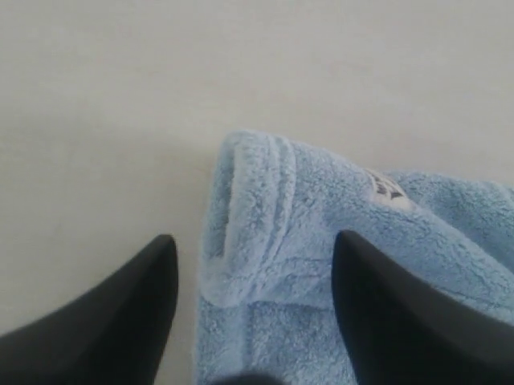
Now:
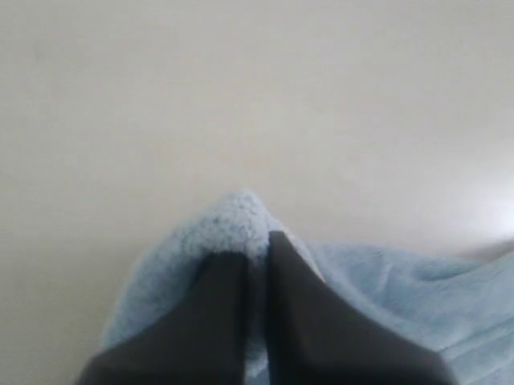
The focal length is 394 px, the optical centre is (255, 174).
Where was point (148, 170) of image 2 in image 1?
[319, 104]
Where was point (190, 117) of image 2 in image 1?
[361, 55]
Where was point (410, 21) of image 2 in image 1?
out of view
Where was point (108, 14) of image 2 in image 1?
out of view
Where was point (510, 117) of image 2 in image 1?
out of view
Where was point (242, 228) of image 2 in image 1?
moved
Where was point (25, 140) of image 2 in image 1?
[217, 65]
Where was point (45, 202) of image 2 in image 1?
[230, 123]
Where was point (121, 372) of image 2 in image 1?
on the gripper
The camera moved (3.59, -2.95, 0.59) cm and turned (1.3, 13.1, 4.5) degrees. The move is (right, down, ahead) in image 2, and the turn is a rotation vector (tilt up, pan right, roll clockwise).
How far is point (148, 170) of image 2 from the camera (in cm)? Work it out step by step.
Match in image 1: (319, 104)
Lens distortion: small
Without the rotation = (319, 104) rotated by (-1.3, -13.1, -4.5) degrees = (223, 113)
Disparity in x = 223 - 148 = 75 px
Pixels from centre = 223 - 255 = -32 px
Depth = (focal length * move right - pixels from centre * move ahead) / disparity = (394 * 3.59 - (-32) * 0.59) / 75 = (1414.46 - (-18.88)) / 75 = 1433.34 / 75 = 19.1 cm
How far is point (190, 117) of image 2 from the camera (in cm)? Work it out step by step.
Match in image 1: (361, 55)
Lens distortion: small
Without the rotation = (361, 55) rotated by (-1.3, -13.1, -4.5) degrees = (259, 64)
Disparity in x = 259 - 190 = 69 px
Pixels from centre = 259 - 255 = 4 px
Depth = (focal length * move right - pixels from centre * move ahead) / disparity = (394 * 3.59 - 4 * 0.59) / 69 = (1414.46 - 2.36) / 69 = 1412.1 / 69 = 20.5 cm
